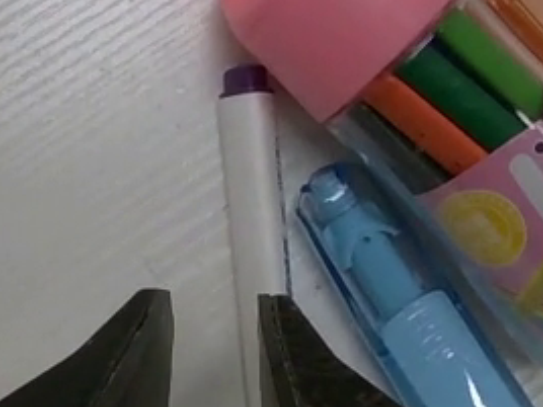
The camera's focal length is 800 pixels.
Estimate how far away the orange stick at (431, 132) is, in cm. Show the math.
Actual size ≈ 2.5 cm
Edge pixels: (373, 83), (471, 165)
Size in the image = √((471 - 373)² + (165 - 83)²) = 128 px
Depth = focal length × actual size / size in the image = 800 × 2.5 / 128 = 15.6 cm
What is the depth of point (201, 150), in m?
0.185
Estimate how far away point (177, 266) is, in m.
0.185
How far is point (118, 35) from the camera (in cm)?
18.2
